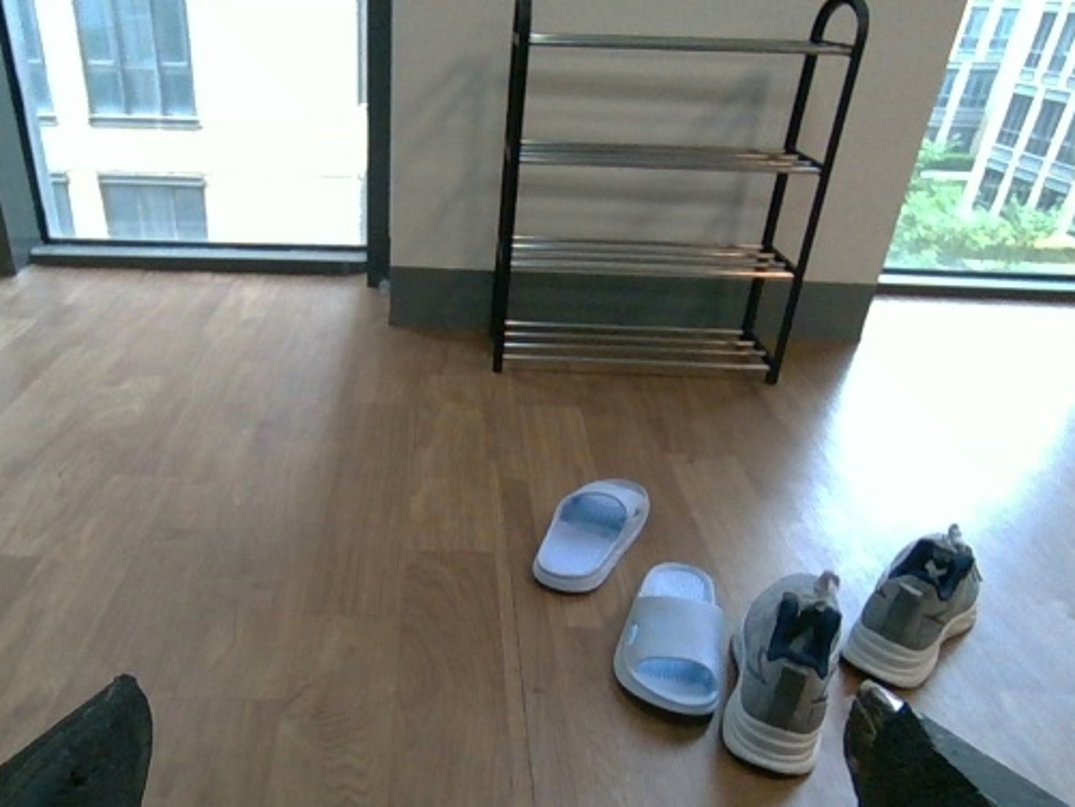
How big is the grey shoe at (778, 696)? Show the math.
Actual size ≈ 16.8 cm
Endpoints: (769, 769), (795, 576)
Apparent size = √((795 - 769)² + (769 - 576)²) = 195 px
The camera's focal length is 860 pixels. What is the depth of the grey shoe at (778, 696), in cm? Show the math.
Depth = focal length · actual size / apparent size = 860 · 16.8 / 195 = 74.1 cm
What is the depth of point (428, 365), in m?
1.533
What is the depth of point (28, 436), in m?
1.281
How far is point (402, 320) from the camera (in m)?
1.649
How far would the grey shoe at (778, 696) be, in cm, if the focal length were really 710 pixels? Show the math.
Depth = focal length · actual size / apparent size = 710 · 16.8 / 195 = 61.2 cm
